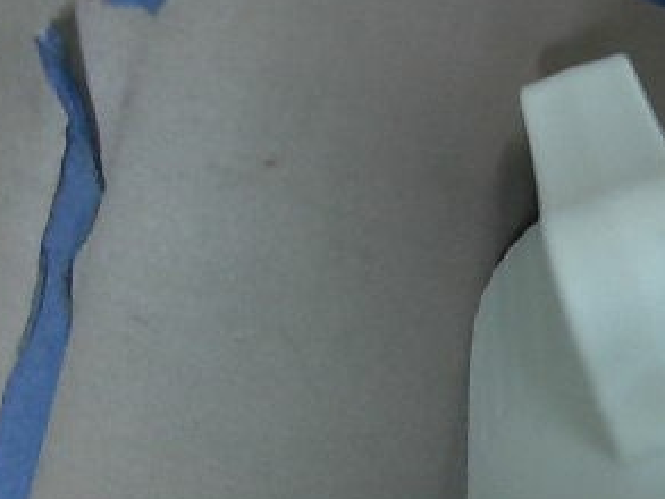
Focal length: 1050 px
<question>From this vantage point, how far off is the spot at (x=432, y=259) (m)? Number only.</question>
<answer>0.20</answer>
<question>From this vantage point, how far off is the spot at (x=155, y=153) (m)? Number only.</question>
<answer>0.20</answer>
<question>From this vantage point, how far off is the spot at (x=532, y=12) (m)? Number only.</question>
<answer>0.18</answer>
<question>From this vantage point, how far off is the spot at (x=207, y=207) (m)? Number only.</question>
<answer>0.20</answer>
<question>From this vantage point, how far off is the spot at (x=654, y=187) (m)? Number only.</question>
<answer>0.12</answer>
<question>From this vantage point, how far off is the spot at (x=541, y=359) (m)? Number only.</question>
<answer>0.15</answer>
